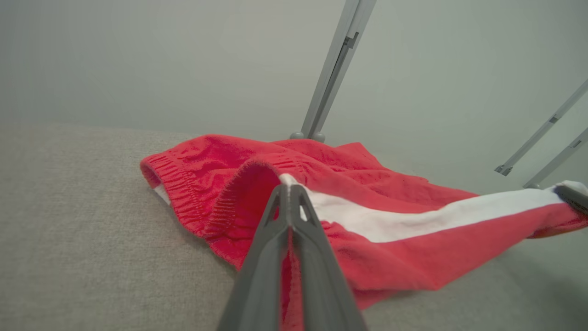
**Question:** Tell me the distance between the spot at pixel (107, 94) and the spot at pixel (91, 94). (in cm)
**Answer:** 2.9 cm

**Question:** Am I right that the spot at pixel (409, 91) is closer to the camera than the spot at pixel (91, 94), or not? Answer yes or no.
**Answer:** no

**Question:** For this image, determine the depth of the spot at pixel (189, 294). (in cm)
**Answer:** 12.7 cm

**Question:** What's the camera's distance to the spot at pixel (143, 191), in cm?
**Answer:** 17.5 cm

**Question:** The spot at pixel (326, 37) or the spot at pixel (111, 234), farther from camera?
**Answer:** the spot at pixel (326, 37)

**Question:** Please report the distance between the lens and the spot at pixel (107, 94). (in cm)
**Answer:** 44.3 cm

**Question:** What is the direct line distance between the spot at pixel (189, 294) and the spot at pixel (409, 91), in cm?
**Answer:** 72.1 cm

